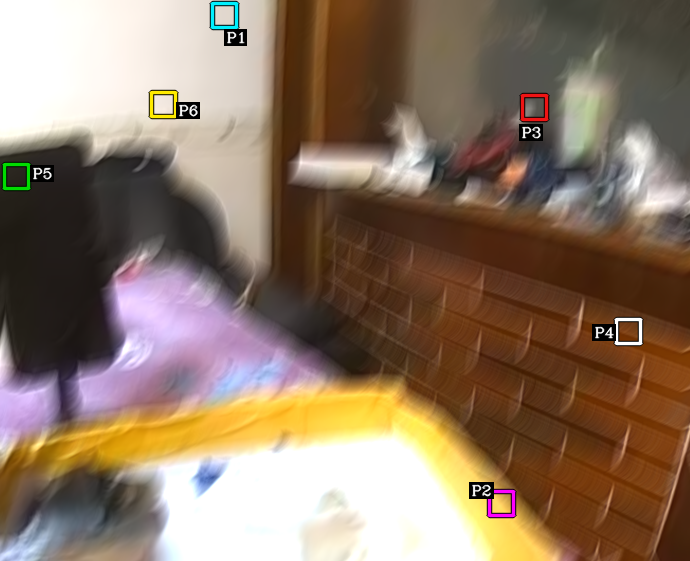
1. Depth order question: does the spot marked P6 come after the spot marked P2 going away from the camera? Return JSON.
{"estimate": true}
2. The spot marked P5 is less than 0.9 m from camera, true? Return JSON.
{"estimate": true}
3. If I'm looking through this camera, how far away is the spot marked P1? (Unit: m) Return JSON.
{"estimate_m": 1.92}
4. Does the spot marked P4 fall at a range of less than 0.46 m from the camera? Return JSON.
{"estimate": false}
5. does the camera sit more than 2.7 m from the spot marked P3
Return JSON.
{"estimate": false}
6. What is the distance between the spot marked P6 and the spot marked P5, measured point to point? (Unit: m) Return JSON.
{"estimate_m": 1.60}
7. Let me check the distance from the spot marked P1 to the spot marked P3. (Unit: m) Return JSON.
{"estimate_m": 1.12}
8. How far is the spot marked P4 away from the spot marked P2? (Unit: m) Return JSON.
{"estimate_m": 0.68}
